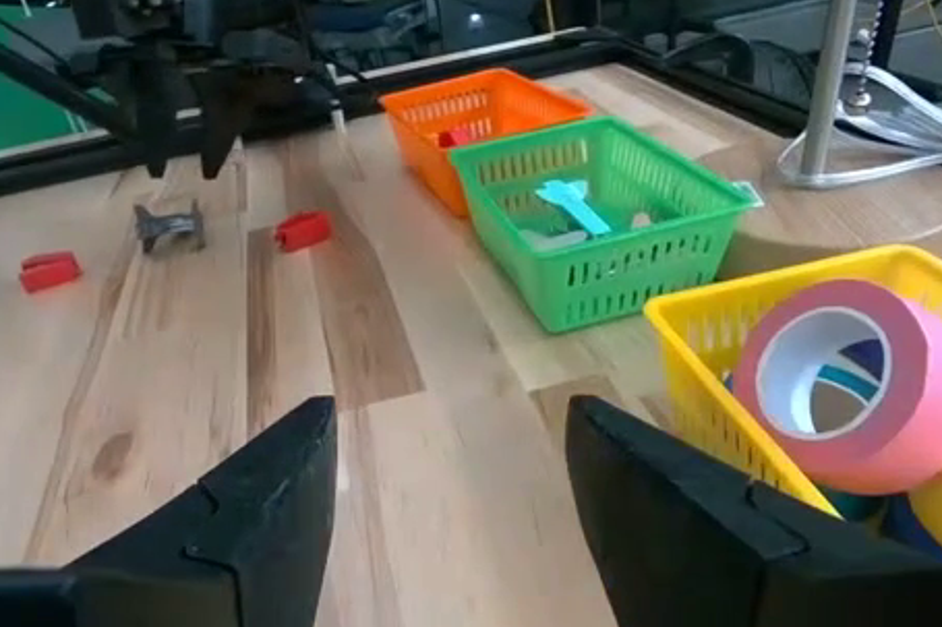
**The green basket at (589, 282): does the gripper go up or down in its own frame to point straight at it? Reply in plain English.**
In the gripper frame, pointing straight at the green basket at (589, 282) requires the gripper to move down.

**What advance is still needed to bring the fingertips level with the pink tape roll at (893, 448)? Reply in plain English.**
Projected onto the approach axis, the distance from the fingertips to the pink tape roll at (893, 448) comes to 5.7 cm.

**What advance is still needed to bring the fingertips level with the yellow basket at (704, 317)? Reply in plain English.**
Projected onto the approach axis, the distance from the fingertips to the yellow basket at (704, 317) comes to 14.8 cm.

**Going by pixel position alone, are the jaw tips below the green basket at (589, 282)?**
Yes.

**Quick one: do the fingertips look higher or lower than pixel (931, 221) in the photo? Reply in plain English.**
The fingertips are lower in the photo.

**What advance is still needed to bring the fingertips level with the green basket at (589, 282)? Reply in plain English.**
Projected onto the approach axis, the distance from the fingertips to the green basket at (589, 282) comes to 21.0 cm.

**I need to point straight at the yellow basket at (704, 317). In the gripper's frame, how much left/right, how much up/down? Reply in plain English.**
To center the yellow basket at (704, 317) on the tool axis, the gripper moves 10.9 cm right and 4.1 cm down.

